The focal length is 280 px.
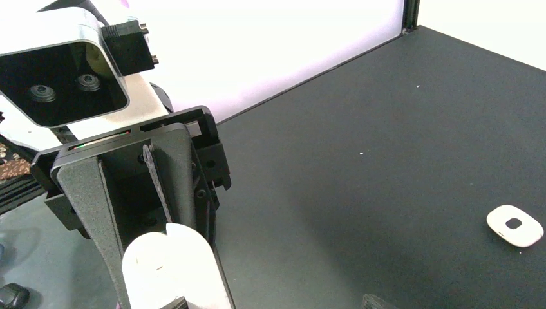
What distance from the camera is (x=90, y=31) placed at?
110mm

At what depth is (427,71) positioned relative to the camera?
62.7 cm

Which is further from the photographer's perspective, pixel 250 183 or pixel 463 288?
pixel 250 183

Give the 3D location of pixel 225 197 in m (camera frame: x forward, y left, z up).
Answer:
(0.530, 0.085, -0.079)

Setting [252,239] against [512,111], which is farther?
[512,111]

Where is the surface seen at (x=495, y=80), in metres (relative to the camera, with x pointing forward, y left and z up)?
(0.558, -0.457, 0.153)

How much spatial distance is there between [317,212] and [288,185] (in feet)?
0.254

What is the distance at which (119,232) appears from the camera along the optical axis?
12.7 centimetres

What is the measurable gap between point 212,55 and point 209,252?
0.593 m

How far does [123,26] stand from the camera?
12.0 centimetres

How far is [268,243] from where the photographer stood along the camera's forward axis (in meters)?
0.445

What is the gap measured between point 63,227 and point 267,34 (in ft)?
2.032

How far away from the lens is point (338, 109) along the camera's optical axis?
2.019ft

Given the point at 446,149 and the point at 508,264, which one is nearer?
the point at 508,264

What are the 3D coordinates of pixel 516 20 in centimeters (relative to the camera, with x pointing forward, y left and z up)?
(56.0, -49.9, 27.3)

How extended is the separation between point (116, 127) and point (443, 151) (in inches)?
19.75

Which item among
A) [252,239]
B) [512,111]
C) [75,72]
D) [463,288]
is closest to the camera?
[75,72]

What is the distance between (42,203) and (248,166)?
506 millimetres

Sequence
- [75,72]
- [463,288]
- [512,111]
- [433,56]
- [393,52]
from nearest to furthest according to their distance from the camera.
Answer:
[75,72] → [463,288] → [512,111] → [433,56] → [393,52]

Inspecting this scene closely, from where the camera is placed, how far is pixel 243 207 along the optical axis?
1.651ft

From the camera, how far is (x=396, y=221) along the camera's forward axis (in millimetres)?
418

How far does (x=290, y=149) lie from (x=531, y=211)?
0.381 m

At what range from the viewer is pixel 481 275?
0.346m
